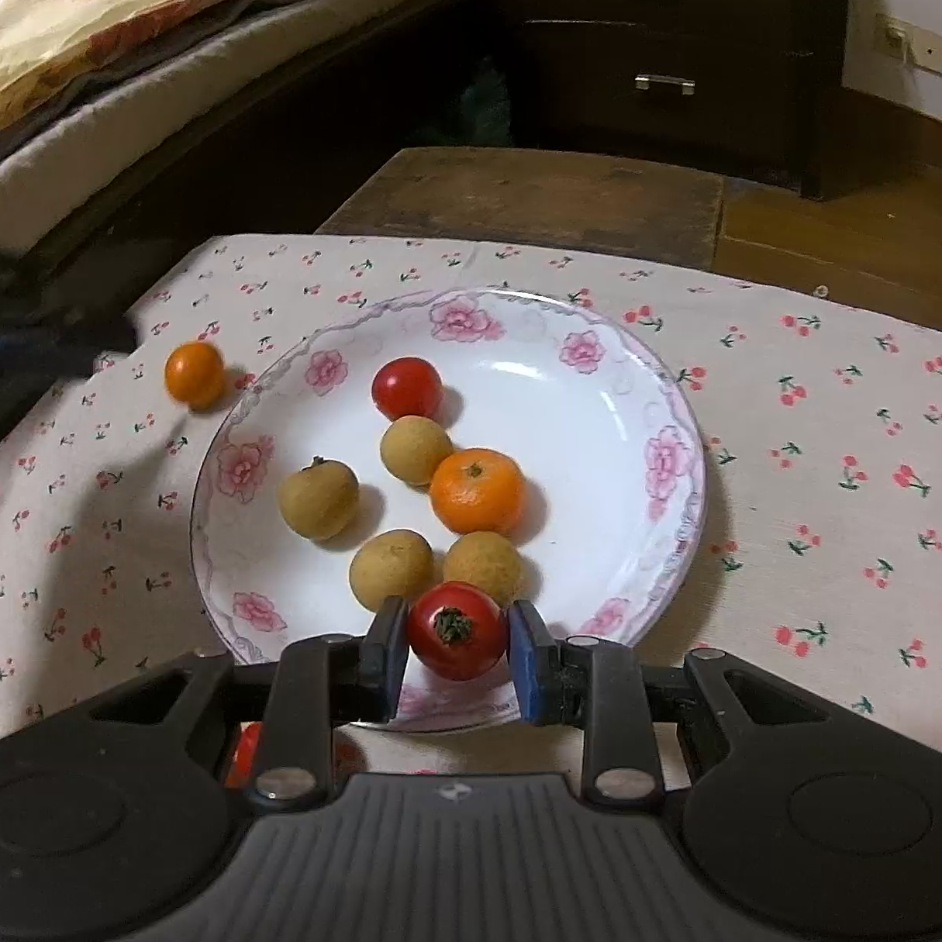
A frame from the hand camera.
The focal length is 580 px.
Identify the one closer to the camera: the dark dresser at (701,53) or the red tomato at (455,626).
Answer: red tomato
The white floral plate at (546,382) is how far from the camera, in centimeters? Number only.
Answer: 24.1
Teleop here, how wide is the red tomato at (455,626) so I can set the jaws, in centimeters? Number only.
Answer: 2.3
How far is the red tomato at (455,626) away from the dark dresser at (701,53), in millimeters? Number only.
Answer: 918
